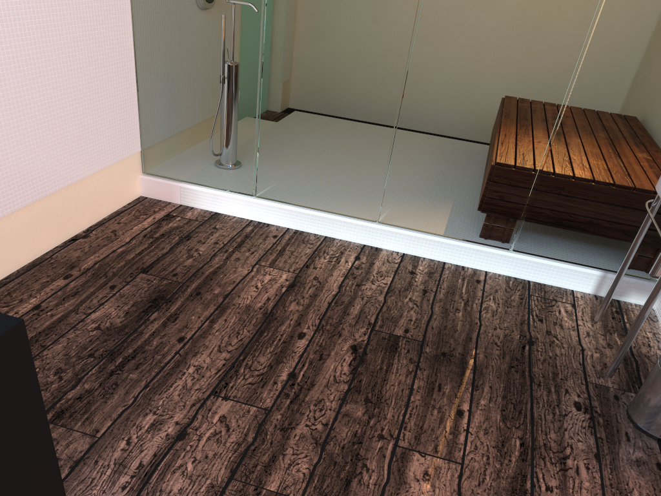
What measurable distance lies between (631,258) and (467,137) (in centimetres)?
87

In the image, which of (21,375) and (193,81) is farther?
(193,81)

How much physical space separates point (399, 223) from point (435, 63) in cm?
79

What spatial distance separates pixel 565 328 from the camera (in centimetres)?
251

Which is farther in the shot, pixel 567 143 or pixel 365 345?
pixel 567 143

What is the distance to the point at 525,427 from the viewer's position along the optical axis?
196 cm

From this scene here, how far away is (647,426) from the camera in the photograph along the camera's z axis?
1.98 meters

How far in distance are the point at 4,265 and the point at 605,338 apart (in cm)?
257

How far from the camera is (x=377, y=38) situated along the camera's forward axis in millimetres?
2510

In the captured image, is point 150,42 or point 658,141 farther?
point 150,42

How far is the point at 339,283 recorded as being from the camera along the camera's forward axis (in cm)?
264

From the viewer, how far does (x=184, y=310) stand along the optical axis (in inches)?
91.6

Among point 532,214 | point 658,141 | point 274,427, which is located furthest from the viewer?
point 532,214

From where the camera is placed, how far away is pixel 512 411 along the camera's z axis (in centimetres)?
202

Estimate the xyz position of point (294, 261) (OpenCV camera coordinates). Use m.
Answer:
(-0.18, -0.05, 2.78)

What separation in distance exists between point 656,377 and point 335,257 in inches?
58.4

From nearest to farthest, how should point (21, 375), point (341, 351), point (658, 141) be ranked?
point (21, 375) → point (341, 351) → point (658, 141)

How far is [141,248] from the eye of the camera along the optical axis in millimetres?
2729

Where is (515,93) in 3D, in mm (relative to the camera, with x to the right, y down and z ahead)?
(795, -760, 2458)

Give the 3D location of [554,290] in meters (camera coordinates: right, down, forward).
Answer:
(1.10, 0.10, 2.80)

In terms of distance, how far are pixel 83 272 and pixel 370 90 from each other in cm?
152

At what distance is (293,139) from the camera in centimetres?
285

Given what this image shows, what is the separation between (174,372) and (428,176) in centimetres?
150
